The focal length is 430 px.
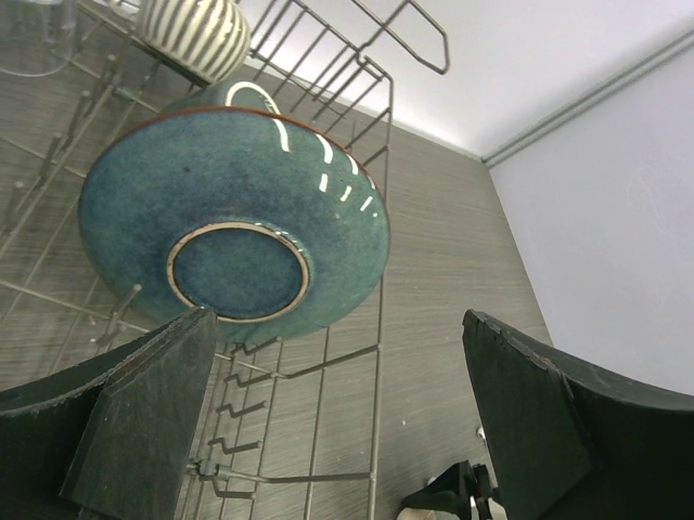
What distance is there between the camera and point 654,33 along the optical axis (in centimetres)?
78.3

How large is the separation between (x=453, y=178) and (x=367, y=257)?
0.65 m

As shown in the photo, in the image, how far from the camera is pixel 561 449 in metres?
0.08

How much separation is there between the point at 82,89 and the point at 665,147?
965mm

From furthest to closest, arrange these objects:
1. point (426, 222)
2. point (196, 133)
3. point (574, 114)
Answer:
1. point (574, 114)
2. point (426, 222)
3. point (196, 133)

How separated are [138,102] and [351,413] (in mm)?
399

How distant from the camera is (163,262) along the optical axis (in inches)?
10.81

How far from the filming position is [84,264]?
1.167 feet

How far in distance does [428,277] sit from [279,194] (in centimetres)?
47.3

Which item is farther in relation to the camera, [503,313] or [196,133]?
[503,313]

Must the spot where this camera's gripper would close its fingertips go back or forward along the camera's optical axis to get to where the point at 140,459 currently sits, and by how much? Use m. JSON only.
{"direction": "back", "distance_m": 0.056}

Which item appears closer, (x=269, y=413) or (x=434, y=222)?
(x=269, y=413)

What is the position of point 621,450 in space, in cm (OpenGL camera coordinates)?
(4.1, -2.8, -6.3)

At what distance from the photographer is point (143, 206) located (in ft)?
0.83

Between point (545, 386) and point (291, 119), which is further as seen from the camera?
point (291, 119)

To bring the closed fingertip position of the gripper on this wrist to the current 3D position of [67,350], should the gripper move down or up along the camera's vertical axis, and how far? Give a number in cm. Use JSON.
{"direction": "down", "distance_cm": 4.9}

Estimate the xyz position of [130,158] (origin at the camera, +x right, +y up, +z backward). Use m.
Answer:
(-0.124, 0.059, -0.241)

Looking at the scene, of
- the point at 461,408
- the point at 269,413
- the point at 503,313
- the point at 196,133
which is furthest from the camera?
the point at 503,313

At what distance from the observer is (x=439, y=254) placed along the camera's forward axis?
0.74 m

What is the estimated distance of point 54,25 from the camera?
1.065 feet

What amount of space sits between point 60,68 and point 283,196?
0.942 ft

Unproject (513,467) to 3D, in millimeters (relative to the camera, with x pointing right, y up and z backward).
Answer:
(41, -50, -103)

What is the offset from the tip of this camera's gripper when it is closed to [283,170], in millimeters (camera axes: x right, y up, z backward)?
(-34, 71, -96)

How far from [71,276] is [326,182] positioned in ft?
0.79

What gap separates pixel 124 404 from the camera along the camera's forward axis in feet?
0.28

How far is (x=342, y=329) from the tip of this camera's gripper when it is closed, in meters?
0.38

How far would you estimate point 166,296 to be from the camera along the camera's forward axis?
0.981ft
